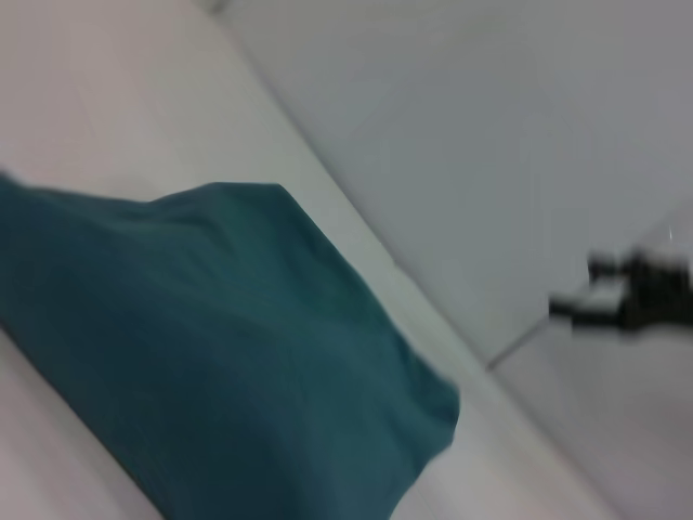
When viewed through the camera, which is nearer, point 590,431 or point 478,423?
point 478,423

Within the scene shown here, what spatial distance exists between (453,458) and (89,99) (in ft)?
1.245

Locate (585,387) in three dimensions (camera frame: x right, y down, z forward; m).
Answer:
(0.288, 0.144, 0.779)

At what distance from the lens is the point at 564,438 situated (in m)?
0.784

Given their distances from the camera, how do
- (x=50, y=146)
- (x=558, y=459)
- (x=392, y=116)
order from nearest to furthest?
(x=50, y=146), (x=558, y=459), (x=392, y=116)

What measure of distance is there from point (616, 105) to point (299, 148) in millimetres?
419

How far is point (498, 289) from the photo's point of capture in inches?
33.17

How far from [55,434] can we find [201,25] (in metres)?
0.890

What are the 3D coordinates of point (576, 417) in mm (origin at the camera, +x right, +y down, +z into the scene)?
(278, 180, 780)

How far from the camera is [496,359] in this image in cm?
83.5

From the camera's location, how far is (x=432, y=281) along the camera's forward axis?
2.923 ft

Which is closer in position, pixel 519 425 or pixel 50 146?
pixel 50 146

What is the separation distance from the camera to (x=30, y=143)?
37.5cm

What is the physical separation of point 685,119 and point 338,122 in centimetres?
46.4

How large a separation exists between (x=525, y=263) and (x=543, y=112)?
19.2 cm

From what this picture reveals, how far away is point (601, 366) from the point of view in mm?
771

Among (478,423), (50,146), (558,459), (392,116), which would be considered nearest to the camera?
(50,146)

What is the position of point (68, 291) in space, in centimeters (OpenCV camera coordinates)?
(-10.4, 1.1, 25.7)

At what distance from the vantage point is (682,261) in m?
0.738

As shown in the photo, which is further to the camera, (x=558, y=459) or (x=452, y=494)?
(x=558, y=459)

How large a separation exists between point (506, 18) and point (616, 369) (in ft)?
1.533

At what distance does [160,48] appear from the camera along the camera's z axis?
0.743 metres

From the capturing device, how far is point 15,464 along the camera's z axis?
0.221 meters
